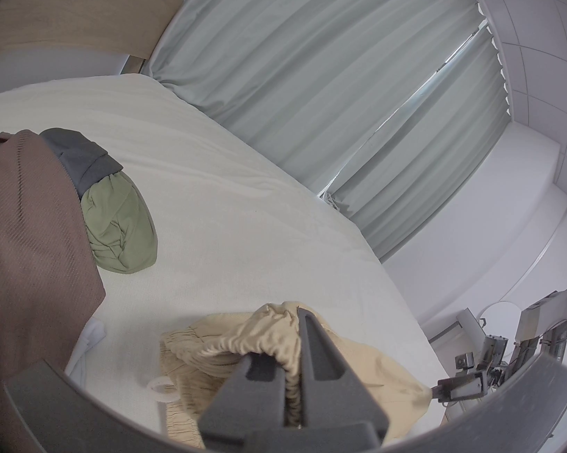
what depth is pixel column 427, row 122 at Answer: approximately 102 cm
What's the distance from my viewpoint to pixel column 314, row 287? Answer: approximately 43 cm
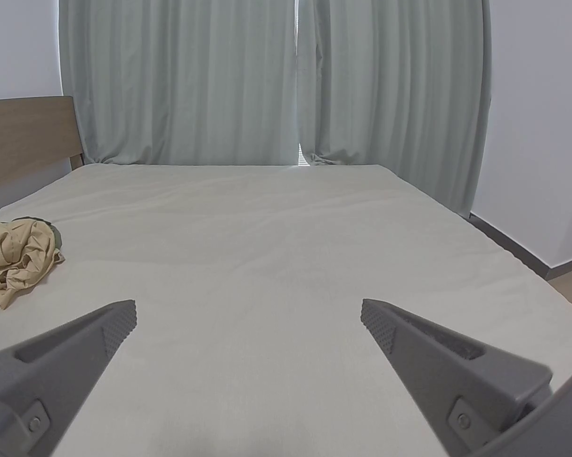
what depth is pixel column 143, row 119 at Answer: approximately 119 cm
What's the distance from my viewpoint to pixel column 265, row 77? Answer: approximately 119 cm
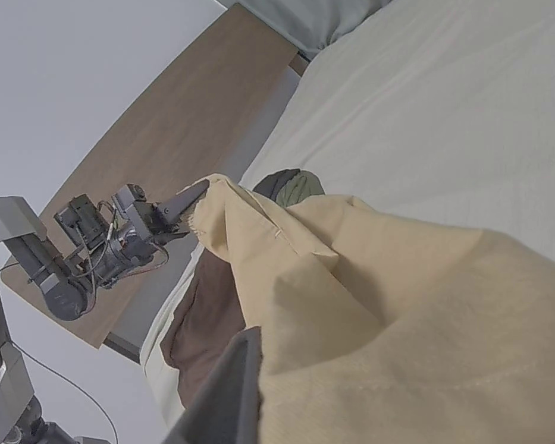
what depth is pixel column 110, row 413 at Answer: approximately 92 cm
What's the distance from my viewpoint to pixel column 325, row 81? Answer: approximately 99 cm
